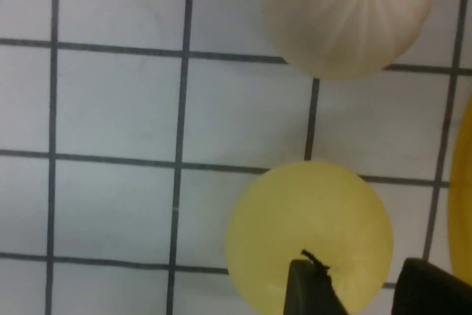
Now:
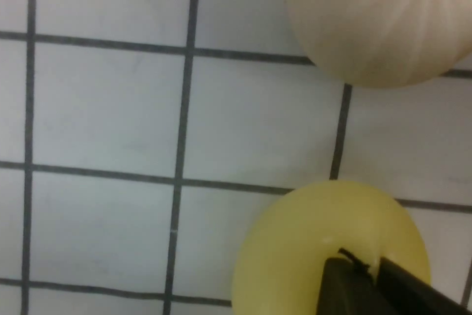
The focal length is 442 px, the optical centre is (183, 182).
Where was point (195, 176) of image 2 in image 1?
[192, 160]
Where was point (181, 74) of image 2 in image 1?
[178, 74]
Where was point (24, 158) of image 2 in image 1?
[48, 148]
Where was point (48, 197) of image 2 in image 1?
[69, 181]
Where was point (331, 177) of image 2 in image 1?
[305, 157]
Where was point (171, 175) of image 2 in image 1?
[172, 159]
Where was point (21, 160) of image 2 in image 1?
[46, 150]
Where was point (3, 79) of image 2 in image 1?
[30, 83]
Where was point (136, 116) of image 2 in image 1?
[141, 110]
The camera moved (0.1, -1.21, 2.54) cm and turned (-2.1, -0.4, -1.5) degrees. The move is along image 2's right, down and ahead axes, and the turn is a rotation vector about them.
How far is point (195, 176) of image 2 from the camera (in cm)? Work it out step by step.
In image 1: (192, 160)
Lens distortion: small
Corrected for the turn = (192, 160) rotated by (2.1, 0.4, 1.5) degrees = (196, 144)
Shift in y = 144 - 176 = -32 px
Pixels from centre = 144 - 182 = -38 px
Depth = (focal length × move down - pixels from centre × move ahead) / shift = (442 × (-1.21) - (-38) × 2.54) / (-32) = (-534.82 - (-96.52)) / (-32) = -438.3 / (-32) = 13.7 cm
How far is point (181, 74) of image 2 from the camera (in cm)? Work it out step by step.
In image 1: (178, 74)
Lens distortion: small
Corrected for the turn = (178, 74) rotated by (2.1, 0.4, 1.5) degrees = (184, 57)
Shift in y = 57 - 74 = -17 px
Pixels from centre = 57 - 182 = -125 px
Depth = (focal length × move down - pixels from centre × move ahead) / shift = (442 × (-1.21) - (-125) × 2.54) / (-17) = (-534.82 - (-317.5)) / (-17) = -217.32 / (-17) = 12.8 cm
